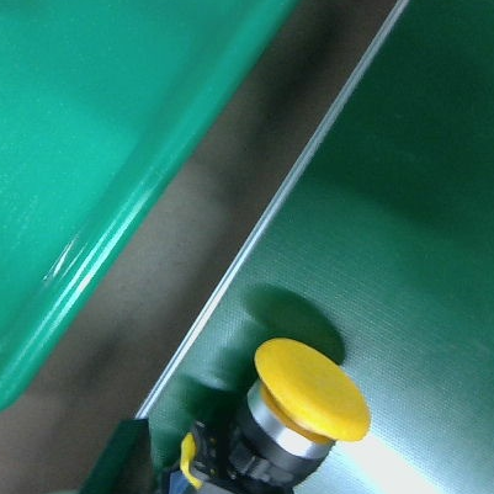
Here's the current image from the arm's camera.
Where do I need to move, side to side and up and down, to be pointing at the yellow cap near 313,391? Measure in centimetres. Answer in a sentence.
Aligning the claw with the yellow cap near 313,391 in the gripper's frame takes 0.2 centimetres left and 0.7 centimetres up.
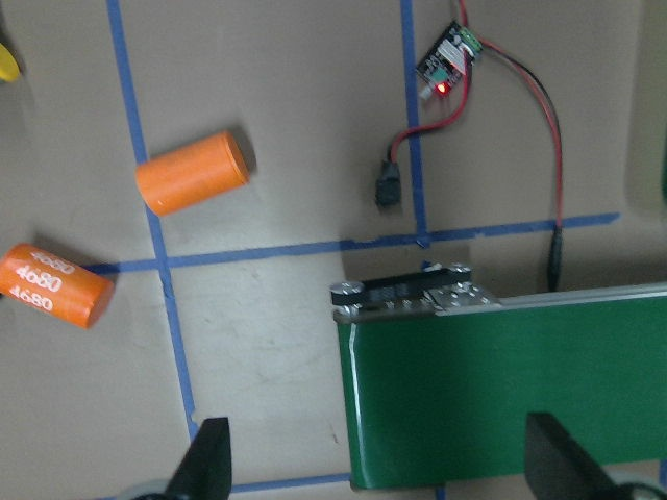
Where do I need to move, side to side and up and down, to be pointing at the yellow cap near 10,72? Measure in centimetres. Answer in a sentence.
Aligning the claw with the yellow cap near 10,72 in the gripper's frame takes 27.5 centimetres left and 17.5 centimetres up.
